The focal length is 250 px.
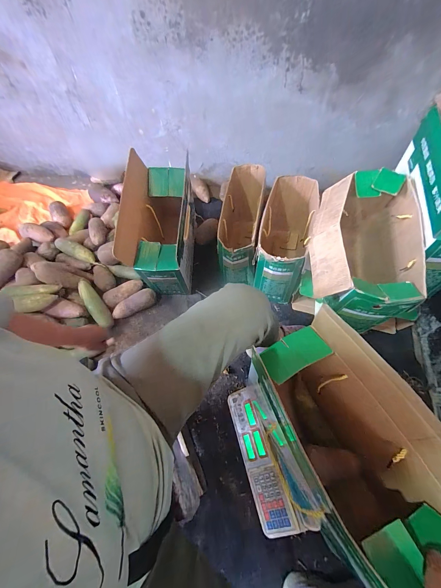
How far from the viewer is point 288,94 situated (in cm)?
88.7

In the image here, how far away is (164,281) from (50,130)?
0.962 m

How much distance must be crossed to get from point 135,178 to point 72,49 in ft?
1.858

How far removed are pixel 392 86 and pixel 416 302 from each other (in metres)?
0.776

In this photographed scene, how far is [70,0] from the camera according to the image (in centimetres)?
73.6

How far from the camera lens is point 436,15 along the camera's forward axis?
2.188 ft

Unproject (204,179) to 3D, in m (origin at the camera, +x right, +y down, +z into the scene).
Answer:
(-0.078, -0.564, 1.211)

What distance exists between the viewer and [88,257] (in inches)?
37.91

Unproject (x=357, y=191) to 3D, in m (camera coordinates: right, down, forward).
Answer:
(0.364, -0.273, 0.653)

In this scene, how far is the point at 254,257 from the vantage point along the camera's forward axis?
734 mm

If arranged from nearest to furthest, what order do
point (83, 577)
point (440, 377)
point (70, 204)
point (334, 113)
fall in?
1. point (83, 577)
2. point (440, 377)
3. point (334, 113)
4. point (70, 204)

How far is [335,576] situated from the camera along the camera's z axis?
529 millimetres

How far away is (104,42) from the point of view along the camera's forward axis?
814 mm

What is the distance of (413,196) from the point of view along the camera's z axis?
60.4cm

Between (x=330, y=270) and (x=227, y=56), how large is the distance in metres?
0.800

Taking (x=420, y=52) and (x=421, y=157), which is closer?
(x=421, y=157)

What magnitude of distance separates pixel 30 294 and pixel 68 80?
81.0 cm

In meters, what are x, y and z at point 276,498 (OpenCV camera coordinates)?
(0.131, 0.483, 0.579)

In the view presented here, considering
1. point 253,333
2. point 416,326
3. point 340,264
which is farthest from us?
point 416,326

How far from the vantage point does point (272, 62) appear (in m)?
0.809

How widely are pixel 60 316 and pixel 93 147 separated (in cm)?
86.4

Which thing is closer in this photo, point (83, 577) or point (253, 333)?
point (83, 577)

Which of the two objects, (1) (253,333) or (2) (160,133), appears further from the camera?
(2) (160,133)
